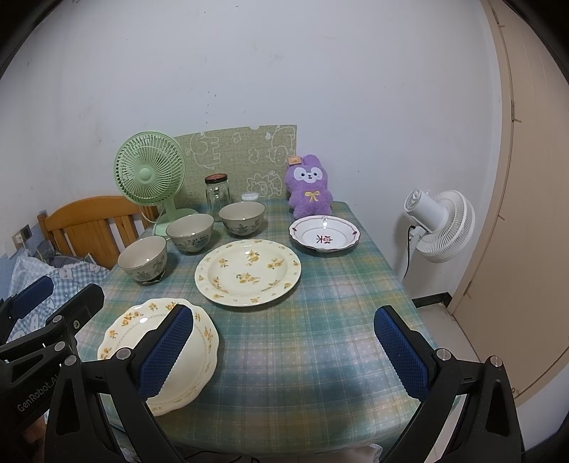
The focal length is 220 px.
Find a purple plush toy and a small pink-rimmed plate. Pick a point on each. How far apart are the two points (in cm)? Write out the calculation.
Purple plush toy: pixel (305, 179), depth ~ 64.8 cm
Small pink-rimmed plate: pixel (324, 233), depth ~ 57.8 cm
Difference in the image plane ~ 17.6 cm
Depth difference = 64.8 - 57.8 = 7.0 cm
Distance = sqrt(difference in the image plane**2 + depth difference**2) = sqrt(17.6**2 + 7.0**2) = 18.9 cm
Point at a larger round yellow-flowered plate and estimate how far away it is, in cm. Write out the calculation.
Location: (248, 272)
Opposite edges: (195, 281), (300, 264)
Size in pixels = sqrt((300 - 195)**2 + (281 - 264)**2) = 106 px
Actual size ~ 20.3 cm
Distance from the camera = focal length * actual size / size in pixels = 220 * 20.3 / 106 = 42.1 cm
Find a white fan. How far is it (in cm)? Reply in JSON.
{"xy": [445, 217], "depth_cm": 61.9}
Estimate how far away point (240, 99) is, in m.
0.60
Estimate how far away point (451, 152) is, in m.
0.68
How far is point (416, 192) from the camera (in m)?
0.65
